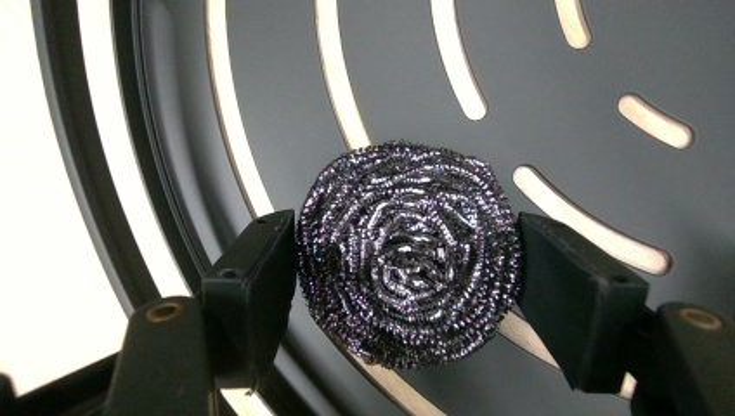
Given the steel scourer seen at column 408, row 255 and the spot at pixel column 63, row 134, return the one farther from the camera.
spot at pixel column 63, row 134
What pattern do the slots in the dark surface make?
Broken concentric arcs
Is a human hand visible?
No, none visible
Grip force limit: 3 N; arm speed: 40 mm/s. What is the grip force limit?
The grip force limit is 3 N.
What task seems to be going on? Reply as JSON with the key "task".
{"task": "gripping a metal scourer"}
